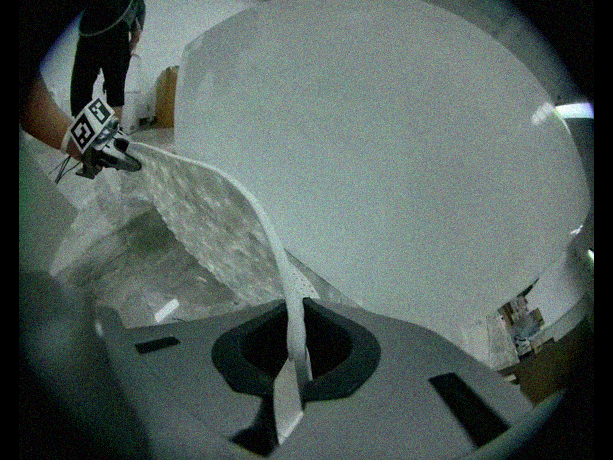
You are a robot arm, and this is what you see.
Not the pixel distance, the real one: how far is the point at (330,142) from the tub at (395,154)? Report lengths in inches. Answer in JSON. {"result_in": 3.8}
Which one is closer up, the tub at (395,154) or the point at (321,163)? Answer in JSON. {"result": "tub at (395,154)"}
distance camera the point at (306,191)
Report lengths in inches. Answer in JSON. {"result_in": 9.9}
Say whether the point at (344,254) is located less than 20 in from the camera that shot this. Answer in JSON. {"result": true}
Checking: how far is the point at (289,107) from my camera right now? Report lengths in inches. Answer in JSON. {"result_in": 7.4}
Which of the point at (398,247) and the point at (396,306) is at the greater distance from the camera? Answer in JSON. {"result": "point at (396,306)"}
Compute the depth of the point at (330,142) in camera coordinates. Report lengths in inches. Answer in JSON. {"result_in": 7.3}
